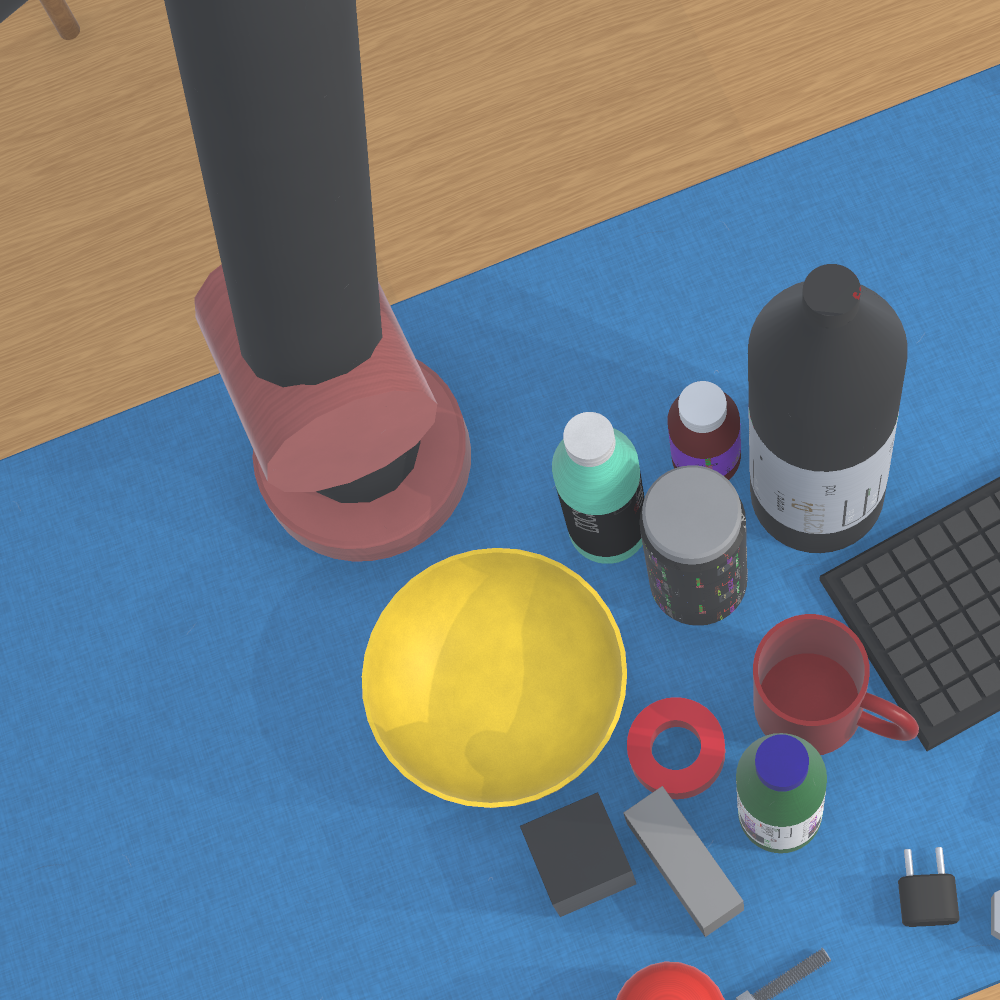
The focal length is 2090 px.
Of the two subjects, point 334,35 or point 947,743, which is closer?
point 334,35

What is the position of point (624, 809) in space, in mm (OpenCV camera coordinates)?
(79, 196, 1326)

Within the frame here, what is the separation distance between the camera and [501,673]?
4.465ft

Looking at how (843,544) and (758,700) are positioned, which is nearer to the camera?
(758,700)

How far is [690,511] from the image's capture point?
1237 millimetres

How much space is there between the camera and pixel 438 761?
52.46 inches

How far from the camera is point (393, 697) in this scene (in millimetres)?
1340

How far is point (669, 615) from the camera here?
1.35 meters

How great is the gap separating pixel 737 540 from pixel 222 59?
480mm

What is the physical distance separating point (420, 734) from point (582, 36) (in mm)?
1454

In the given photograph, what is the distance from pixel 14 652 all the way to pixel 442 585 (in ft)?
0.98

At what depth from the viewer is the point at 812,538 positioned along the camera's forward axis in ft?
4.39

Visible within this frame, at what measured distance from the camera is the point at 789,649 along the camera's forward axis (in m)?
1.32

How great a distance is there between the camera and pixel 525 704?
4.437ft

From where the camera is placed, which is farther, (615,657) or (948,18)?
(948,18)

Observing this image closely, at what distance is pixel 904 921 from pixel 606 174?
1.42 m

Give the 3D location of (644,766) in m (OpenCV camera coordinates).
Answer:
(0.091, 0.167, 1.314)
